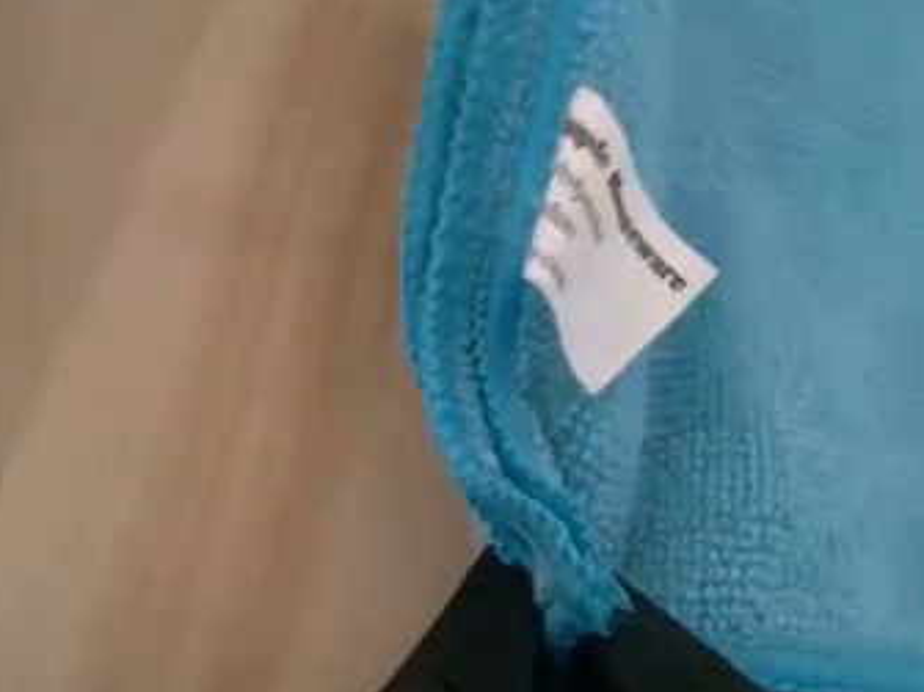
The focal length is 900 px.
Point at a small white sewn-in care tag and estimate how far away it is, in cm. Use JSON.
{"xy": [619, 260], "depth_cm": 10.4}
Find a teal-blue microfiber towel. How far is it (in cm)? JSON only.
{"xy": [908, 307], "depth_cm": 13.7}
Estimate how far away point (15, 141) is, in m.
0.143
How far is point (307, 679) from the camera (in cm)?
12.3
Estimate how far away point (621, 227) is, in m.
0.104
